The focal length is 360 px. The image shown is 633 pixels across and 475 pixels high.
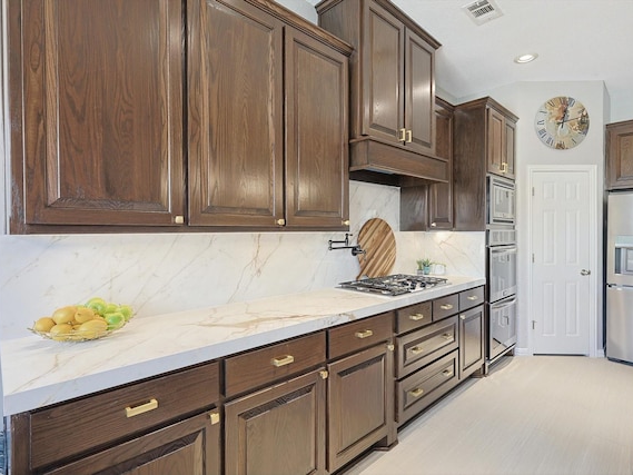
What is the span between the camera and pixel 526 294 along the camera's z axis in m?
3.92

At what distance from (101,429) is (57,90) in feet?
3.70

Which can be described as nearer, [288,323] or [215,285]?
[288,323]

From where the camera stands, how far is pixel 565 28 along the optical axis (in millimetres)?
2810

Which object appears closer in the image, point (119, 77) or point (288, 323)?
point (119, 77)

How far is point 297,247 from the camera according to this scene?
2.50 meters

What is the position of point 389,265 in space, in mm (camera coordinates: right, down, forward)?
(665, 251, 3270)

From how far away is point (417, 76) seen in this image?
2.72 meters

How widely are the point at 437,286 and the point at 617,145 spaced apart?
2874 millimetres

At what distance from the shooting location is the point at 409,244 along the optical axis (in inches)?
141

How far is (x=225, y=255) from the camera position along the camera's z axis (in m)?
2.11

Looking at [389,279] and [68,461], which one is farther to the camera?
[389,279]

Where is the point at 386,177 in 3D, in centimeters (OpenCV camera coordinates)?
(59, -50, 305)

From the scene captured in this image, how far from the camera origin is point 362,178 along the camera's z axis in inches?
116

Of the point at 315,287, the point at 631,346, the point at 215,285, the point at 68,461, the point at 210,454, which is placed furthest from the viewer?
the point at 631,346

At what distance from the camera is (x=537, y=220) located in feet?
12.8

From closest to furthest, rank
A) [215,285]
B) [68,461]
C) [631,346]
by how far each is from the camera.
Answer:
[68,461], [215,285], [631,346]

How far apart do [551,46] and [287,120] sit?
2.65m

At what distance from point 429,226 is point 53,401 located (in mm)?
3039

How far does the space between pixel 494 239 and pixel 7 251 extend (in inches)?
140

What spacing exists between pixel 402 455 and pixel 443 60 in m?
3.22

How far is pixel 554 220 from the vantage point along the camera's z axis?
3900 millimetres

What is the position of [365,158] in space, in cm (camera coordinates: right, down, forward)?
(30, -49, 224)
